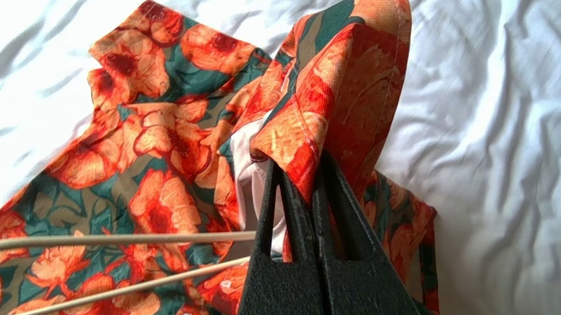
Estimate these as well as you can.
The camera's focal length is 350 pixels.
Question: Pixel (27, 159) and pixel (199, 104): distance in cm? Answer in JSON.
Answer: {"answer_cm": 21.3}

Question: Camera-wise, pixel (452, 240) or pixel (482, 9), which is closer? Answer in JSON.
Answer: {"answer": "pixel (452, 240)"}

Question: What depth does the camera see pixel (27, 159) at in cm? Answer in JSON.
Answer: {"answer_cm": 41.2}

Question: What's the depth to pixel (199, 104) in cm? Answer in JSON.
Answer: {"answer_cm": 43.5}

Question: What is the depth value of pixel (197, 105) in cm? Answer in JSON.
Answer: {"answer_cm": 43.5}

